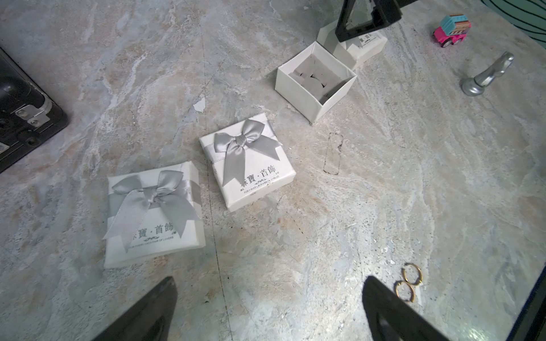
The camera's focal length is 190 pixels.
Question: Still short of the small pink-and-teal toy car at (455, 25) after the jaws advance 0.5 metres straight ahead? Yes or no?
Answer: No

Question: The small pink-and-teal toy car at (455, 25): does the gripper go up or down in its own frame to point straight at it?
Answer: Up

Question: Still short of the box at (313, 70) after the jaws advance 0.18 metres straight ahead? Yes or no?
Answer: Yes

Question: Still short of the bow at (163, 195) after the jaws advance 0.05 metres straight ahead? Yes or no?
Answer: Yes

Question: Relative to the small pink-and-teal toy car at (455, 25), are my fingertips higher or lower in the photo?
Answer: Lower

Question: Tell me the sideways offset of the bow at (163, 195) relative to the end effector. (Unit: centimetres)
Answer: Left 9.1 centimetres

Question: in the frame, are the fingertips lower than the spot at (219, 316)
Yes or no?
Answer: No

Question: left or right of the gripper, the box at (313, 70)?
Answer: Right

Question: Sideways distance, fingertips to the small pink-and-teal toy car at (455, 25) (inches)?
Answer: Right 11.3 inches

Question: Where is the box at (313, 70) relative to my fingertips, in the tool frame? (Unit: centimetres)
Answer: Right 6.1 centimetres, up 8.8 centimetres and forward 23.1 centimetres

